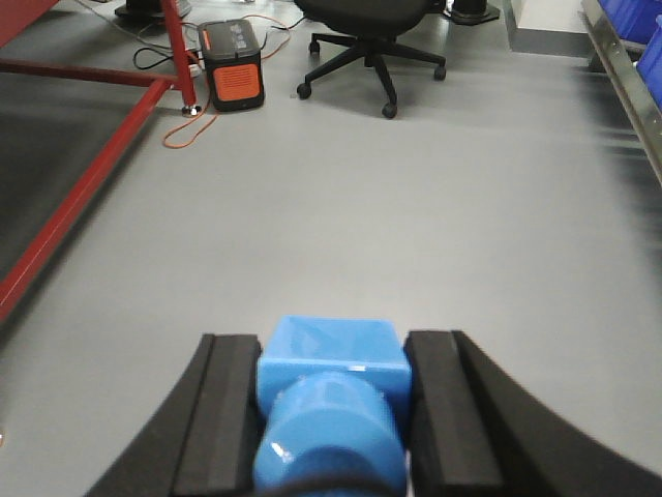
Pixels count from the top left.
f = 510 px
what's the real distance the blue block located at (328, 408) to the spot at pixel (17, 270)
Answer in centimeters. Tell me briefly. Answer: Around 146.9 cm.
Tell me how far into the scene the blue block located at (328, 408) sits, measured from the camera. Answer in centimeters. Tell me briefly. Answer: Somewhere near 9.1 cm.
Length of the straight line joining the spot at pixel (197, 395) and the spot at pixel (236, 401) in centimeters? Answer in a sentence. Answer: I get 0.8 cm.
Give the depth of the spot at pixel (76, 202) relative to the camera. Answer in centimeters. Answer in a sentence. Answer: The depth is 151.6 cm.
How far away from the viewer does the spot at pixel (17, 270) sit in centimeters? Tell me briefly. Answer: Close to 132.5 cm.
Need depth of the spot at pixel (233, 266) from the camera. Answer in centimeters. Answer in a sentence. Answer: The spot at pixel (233, 266) sits about 153.0 cm away.
